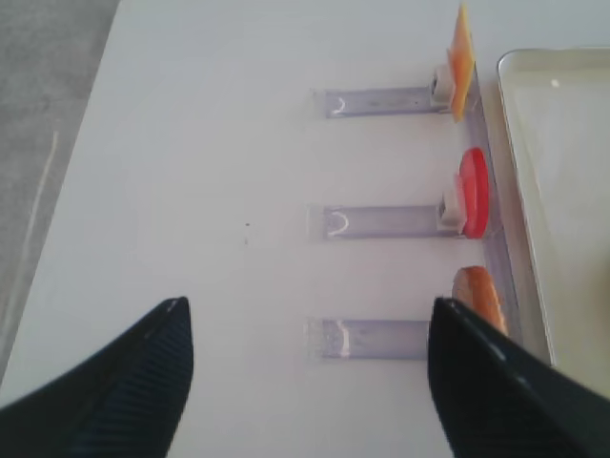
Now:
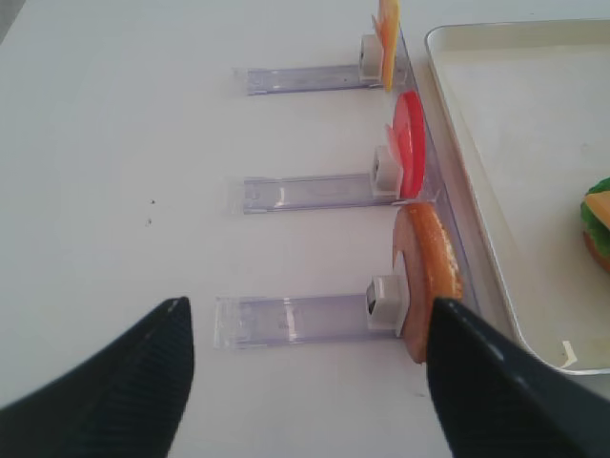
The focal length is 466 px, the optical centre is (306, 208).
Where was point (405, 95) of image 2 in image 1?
[473, 151]
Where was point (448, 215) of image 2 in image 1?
[504, 250]
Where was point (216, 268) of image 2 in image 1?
[304, 289]
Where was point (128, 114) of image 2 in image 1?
[222, 136]
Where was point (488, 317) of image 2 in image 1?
[531, 348]
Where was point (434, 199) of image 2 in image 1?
[492, 235]
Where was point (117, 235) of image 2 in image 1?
[223, 254]
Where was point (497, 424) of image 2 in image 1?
on the gripper
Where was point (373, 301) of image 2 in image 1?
hidden
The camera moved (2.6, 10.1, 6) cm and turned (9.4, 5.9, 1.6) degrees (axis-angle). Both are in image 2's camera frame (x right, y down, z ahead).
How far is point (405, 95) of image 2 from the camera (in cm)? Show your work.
Match in image 1: (473, 151)
Lens distortion: small
Without the rotation = (473, 151) rotated by (-9.4, -5.9, -1.6) degrees = (419, 225)
Shift in y = 225 - 95 = 130 px
Pixels from centre = 225 - 208 = 17 px
Depth = (focal length × move down - pixels from centre × move ahead) / shift = (466 × 10.1 - 17 × 6) / 130 = (4706.6 - 102) / 130 = 4604.6 / 130 = 35.4 cm
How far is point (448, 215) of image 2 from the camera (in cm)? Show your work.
Match in image 1: (504, 250)
Lens distortion: small
Without the rotation = (504, 250) rotated by (-9.4, -5.9, -1.6) degrees = (456, 321)
Shift in y = 321 - 215 = 106 px
Pixels from centre = 321 - 208 = 113 px
Depth = (focal length × move down - pixels from centre × move ahead) / shift = (466 × 10.1 - 113 × 6) / 106 = (4706.6 - 678) / 106 = 4028.6 / 106 = 38.0 cm
